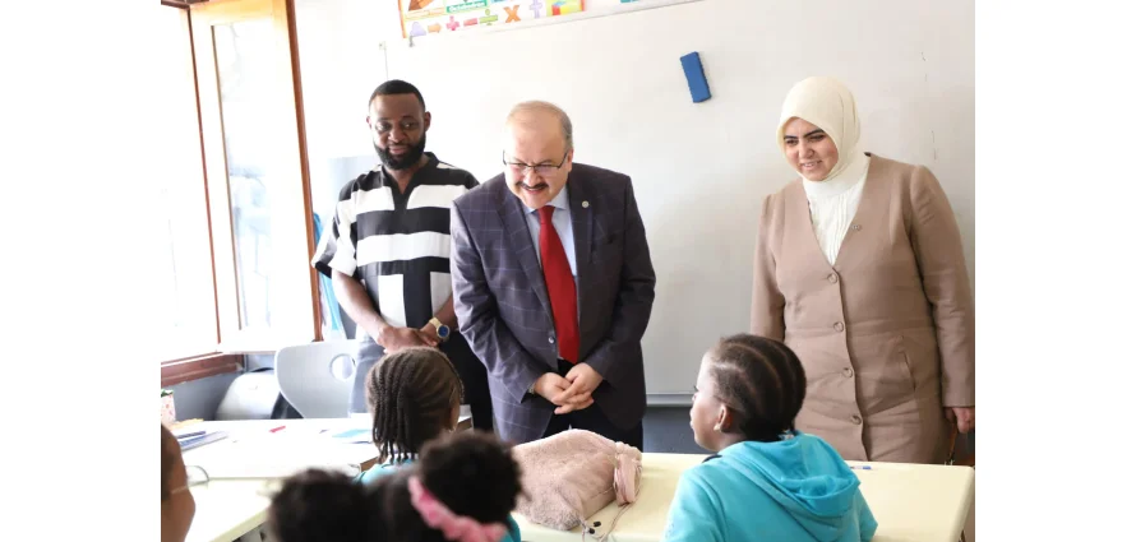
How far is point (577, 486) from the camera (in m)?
1.393
